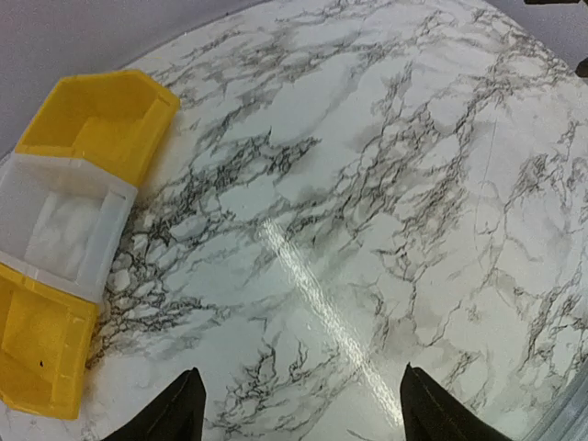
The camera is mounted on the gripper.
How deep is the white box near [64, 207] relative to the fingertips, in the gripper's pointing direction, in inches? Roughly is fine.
roughly 9in
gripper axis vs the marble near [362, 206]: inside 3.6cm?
no
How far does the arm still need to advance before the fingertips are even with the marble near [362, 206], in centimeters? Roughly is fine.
roughly 21cm
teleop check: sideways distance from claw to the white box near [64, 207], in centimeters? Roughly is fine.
left by 29cm
